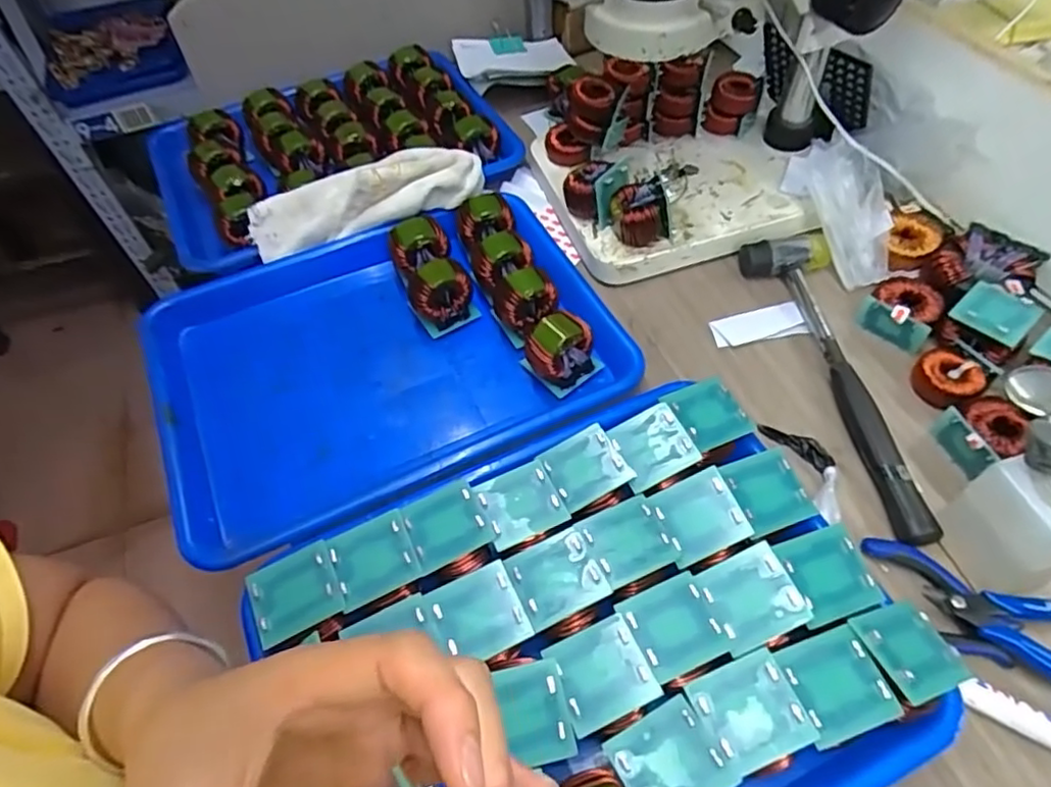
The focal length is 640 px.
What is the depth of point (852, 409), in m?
0.45
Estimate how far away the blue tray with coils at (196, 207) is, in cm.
63.8
